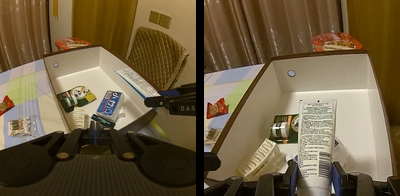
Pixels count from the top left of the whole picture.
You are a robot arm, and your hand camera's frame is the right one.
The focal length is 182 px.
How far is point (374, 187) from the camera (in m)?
0.087
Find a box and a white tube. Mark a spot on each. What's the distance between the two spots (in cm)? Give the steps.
Box: pixel (323, 71), depth ≈ 44.3 cm
White tube: pixel (318, 129), depth ≈ 15.8 cm
Offset in the image plane ≈ 13.6 cm
Depth offset = 44.3 − 15.8 = 28.5 cm
Distance = √(offset in the image plane² + depth offset²) = √(13.6² + 28.5²) = 31.6 cm
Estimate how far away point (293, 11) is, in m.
1.277
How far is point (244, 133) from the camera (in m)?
0.313
